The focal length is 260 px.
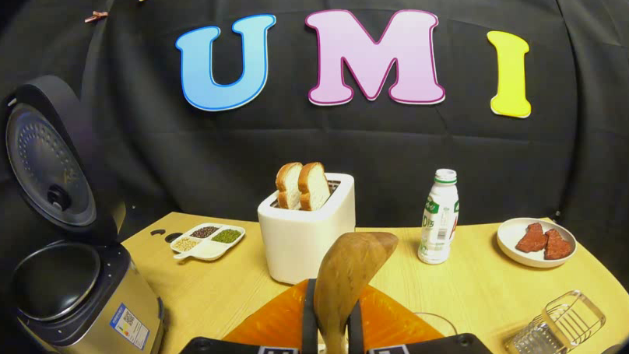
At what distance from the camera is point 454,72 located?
0.558 meters

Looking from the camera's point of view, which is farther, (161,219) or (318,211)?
(161,219)

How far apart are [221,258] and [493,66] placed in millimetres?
927

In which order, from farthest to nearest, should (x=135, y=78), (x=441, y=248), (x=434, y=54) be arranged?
(x=135, y=78) > (x=434, y=54) > (x=441, y=248)

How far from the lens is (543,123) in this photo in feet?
1.789

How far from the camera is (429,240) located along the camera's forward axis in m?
0.423

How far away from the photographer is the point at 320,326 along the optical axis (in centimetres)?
9.7

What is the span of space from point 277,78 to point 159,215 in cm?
62.6

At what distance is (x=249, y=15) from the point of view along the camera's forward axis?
570mm

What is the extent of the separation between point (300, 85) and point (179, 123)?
1.295ft

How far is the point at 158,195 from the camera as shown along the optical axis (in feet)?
2.333

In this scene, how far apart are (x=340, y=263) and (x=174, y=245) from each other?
0.563 meters

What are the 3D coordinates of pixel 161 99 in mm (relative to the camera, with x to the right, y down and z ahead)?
(-483, -266, 642)

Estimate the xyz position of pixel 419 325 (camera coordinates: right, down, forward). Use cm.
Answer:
(4.4, 7.3, 8.3)

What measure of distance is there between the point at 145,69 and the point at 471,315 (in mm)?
1076

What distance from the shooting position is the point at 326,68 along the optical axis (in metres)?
0.604

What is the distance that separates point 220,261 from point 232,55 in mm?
609

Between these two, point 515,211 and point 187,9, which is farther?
point 515,211

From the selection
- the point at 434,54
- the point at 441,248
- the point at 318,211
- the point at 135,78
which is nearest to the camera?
the point at 318,211

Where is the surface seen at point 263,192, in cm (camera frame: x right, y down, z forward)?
(-15.1, 5.2, 72.7)

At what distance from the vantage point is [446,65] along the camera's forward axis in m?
0.556

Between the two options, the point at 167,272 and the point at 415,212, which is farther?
the point at 415,212

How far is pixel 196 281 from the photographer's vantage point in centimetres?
41.4
